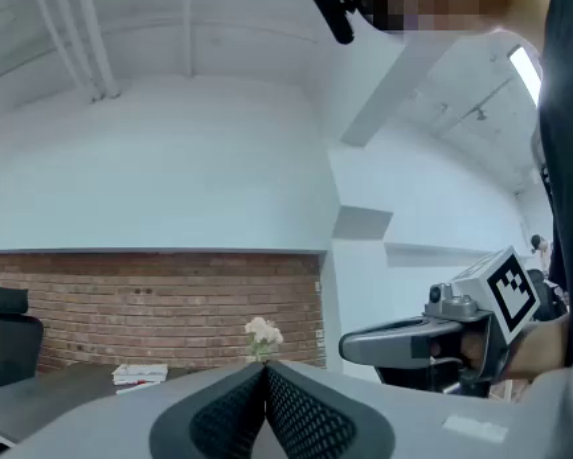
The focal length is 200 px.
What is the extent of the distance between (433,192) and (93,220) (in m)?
2.754

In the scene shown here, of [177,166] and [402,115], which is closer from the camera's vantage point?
[177,166]

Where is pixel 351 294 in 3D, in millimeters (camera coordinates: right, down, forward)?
(380, 366, 1096)

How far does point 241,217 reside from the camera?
1.140m

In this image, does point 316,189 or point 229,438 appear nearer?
point 229,438

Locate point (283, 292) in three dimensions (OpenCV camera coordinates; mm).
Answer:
(-13, 390, 1188)

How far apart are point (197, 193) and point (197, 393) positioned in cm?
119.8

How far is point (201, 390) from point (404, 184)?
78.47 inches

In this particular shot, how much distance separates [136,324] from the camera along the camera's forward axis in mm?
860

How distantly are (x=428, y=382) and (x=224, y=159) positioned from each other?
138.6 centimetres

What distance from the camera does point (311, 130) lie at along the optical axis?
1.612m

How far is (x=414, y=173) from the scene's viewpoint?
70.79 inches

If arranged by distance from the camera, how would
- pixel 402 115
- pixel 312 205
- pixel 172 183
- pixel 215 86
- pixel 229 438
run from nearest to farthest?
pixel 229 438 < pixel 172 183 < pixel 312 205 < pixel 215 86 < pixel 402 115

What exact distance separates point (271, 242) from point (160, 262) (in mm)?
675

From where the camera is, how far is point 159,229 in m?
0.977

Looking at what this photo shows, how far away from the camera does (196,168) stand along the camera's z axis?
1179mm

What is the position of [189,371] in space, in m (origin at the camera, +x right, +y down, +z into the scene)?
(-0.506, 0.744, 0.822)

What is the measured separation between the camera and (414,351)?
0.437ft

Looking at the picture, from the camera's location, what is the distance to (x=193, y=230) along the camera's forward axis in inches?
40.55

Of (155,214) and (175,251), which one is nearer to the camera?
(155,214)

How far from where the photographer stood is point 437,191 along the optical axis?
1.838 m

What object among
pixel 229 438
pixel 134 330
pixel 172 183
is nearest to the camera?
pixel 229 438

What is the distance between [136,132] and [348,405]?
1729mm
